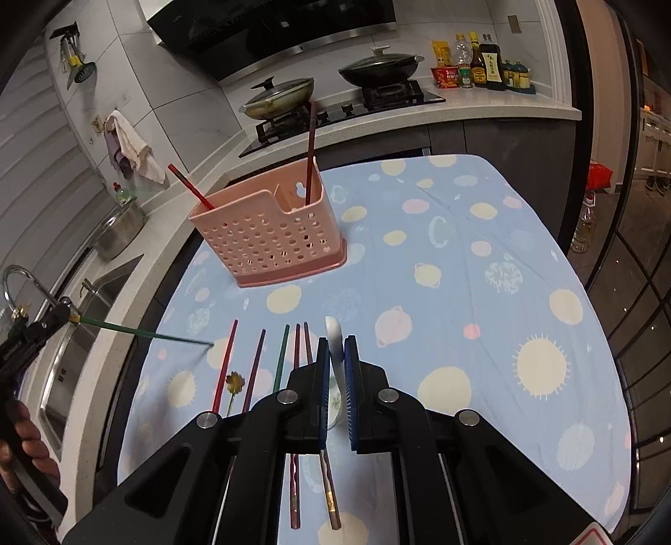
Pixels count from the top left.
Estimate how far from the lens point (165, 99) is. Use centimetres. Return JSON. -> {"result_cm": 62.0}
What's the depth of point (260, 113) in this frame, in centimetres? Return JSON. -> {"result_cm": 80.6}
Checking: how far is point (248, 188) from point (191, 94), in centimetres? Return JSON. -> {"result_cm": 92.6}
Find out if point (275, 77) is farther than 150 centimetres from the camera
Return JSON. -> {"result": false}
